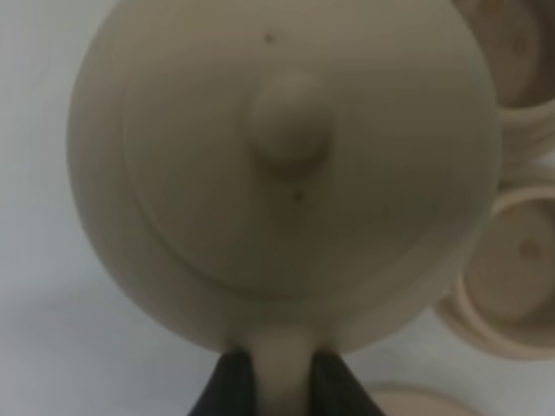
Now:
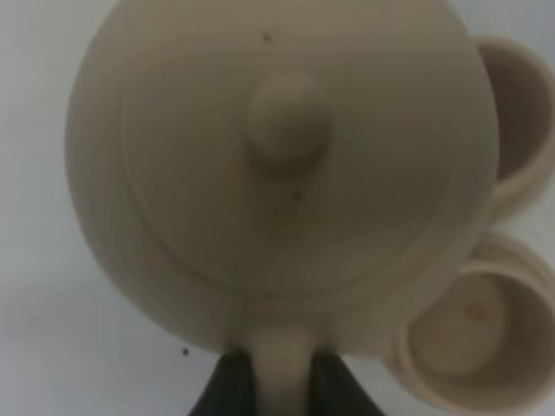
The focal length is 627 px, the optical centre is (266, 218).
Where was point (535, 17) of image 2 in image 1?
out of view
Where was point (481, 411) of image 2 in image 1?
[549, 347]
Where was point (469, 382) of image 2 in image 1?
[531, 322]
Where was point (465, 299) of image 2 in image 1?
[518, 237]
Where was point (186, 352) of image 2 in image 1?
hidden
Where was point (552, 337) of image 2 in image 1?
out of view
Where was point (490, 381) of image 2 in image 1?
[553, 318]
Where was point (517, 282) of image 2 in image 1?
out of view
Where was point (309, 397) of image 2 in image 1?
on the gripper
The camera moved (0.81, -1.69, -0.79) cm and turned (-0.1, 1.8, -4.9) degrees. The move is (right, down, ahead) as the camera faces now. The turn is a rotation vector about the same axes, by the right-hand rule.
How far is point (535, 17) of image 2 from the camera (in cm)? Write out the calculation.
In image 1: out of view, so can't triangulate
Estimated depth ≈ 24.3 cm
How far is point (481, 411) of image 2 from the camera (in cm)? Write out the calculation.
In image 1: (549, 347)
Lens distortion: small
Corrected for the turn = (549, 347) rotated by (0.1, -1.8, 4.9) degrees = (514, 367)
Parallax in y = 367 - 411 = -44 px
Pixels from centre = 367 - 218 = 149 px
Depth = (focal length × move down - pixels from centre × move ahead) / parallax = (627 × (-1.69) - 149 × (-0.79)) / (-44) = (-1059.63 - (-117.71)) / (-44) = -941.92 / (-44) = 21.4 cm
